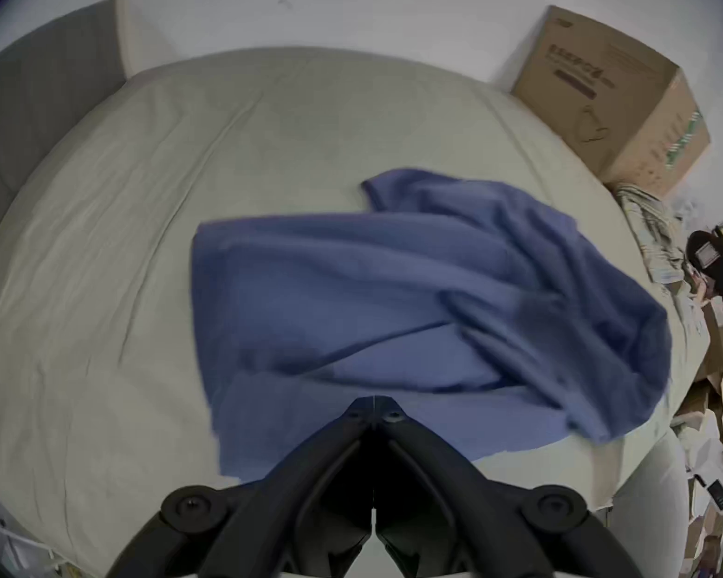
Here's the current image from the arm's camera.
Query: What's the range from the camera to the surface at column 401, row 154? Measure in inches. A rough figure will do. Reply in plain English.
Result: Along the camera's viewing axis, the surface at column 401, row 154 is 12 in out.
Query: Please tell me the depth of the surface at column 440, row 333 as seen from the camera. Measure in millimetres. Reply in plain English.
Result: From the lens, the surface at column 440, row 333 is about 177 mm away.
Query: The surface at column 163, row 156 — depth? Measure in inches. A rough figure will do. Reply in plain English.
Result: The surface at column 163, row 156 appears at a camera distance of 10 in.
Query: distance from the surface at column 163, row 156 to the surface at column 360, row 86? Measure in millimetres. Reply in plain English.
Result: The direct distance between the surface at column 163, row 156 and the surface at column 360, row 86 works out to 383 mm.
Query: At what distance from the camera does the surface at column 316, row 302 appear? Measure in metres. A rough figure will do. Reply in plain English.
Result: Relative to the camera, the surface at column 316, row 302 sits at a depth of 0.18 m.
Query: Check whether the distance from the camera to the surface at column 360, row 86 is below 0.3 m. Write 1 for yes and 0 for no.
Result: 0
